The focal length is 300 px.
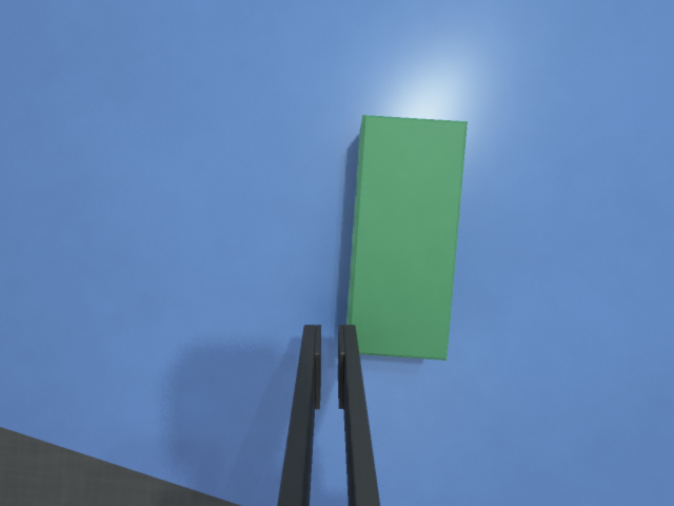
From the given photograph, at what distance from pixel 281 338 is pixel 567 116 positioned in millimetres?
169

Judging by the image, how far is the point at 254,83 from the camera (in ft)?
0.454

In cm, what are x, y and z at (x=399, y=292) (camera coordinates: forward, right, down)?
(12.1, 2.5, 1.6)

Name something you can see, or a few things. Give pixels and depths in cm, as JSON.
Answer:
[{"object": "block", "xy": [405, 235], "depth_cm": 12.0}]

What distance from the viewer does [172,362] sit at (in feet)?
0.477

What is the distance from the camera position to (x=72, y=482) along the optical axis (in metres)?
0.151

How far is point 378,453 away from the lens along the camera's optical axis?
146mm

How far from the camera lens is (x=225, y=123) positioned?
140 mm

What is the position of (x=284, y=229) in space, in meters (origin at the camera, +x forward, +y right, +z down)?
(0.141, -0.025, -0.011)

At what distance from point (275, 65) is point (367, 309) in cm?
11.8

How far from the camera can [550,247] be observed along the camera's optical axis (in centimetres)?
14.0

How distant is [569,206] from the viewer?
13.9 cm

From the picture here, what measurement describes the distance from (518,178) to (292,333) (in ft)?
0.424

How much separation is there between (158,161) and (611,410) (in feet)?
0.810

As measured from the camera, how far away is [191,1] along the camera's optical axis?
137mm
